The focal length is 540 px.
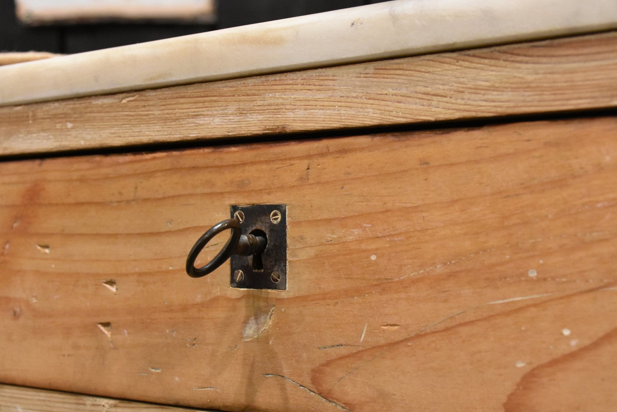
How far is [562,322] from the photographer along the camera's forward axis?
0.23 metres

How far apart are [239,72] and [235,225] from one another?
9cm

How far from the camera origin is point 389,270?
0.26m

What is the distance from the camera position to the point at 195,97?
32 centimetres

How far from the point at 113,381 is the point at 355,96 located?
0.23 metres

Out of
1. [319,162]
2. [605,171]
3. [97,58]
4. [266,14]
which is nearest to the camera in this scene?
[605,171]

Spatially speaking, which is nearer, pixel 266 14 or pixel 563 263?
pixel 563 263

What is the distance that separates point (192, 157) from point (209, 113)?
27 mm

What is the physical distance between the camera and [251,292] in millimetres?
300

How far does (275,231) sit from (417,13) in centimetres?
13

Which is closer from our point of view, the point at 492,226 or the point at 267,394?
the point at 492,226

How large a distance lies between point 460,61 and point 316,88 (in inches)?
2.9

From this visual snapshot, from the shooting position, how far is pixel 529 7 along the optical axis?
232 mm

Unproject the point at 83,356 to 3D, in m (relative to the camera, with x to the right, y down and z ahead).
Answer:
(-0.14, 0.10, 0.35)

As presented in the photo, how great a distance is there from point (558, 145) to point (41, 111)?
32cm

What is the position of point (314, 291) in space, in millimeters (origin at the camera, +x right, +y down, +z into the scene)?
(3, 44, 282)

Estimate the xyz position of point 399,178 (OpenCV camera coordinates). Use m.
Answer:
(0.04, -0.01, 0.26)

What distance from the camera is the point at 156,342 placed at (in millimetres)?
327

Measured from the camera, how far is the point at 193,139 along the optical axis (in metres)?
0.32

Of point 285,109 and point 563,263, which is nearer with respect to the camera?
point 563,263

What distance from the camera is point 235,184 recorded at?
0.30 m

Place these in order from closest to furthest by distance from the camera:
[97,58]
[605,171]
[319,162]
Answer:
[605,171]
[319,162]
[97,58]

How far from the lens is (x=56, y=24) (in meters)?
1.02
